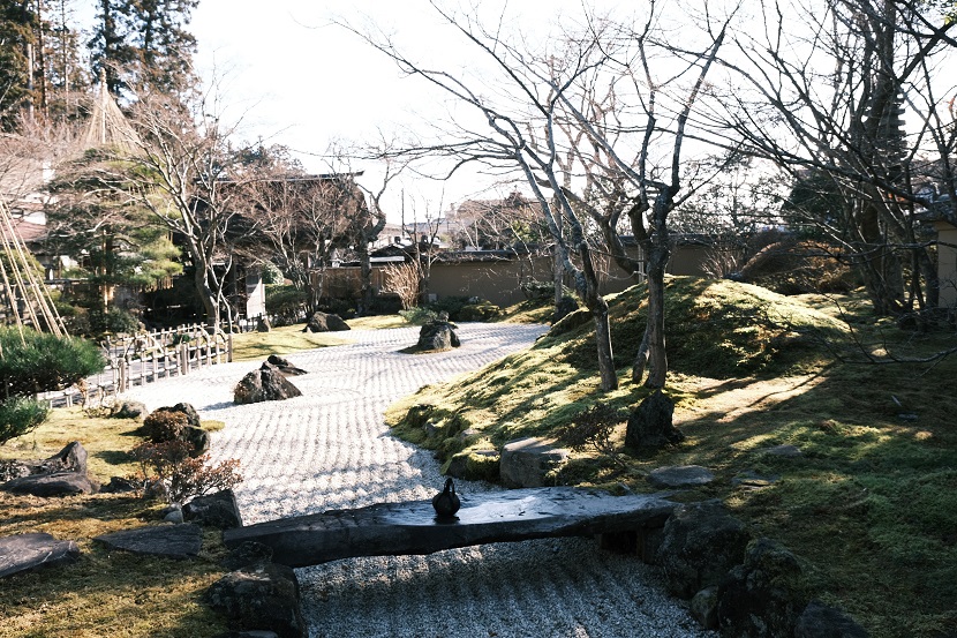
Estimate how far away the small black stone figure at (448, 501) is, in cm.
512.1
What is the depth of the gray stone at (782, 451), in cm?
587.9
